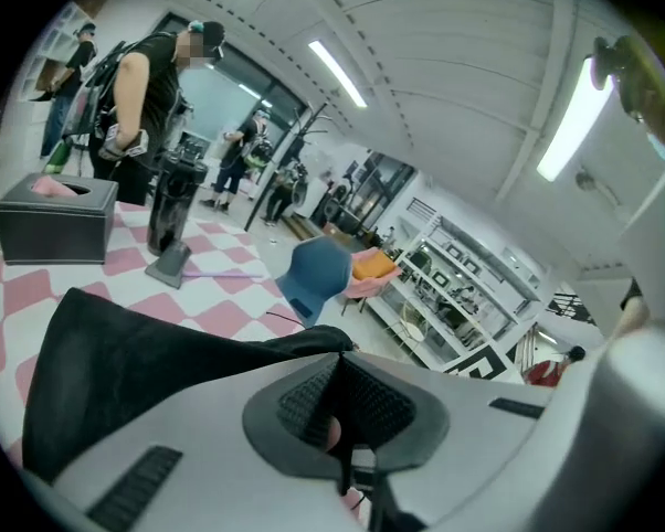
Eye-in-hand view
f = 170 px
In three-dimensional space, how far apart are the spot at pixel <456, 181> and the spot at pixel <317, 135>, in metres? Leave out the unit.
3.01
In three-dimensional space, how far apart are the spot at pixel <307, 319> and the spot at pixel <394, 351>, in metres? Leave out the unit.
1.59
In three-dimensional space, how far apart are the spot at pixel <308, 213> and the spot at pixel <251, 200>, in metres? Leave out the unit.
1.35
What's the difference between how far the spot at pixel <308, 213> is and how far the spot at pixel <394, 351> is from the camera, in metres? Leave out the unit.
1.96
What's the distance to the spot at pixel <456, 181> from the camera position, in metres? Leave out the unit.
2.44
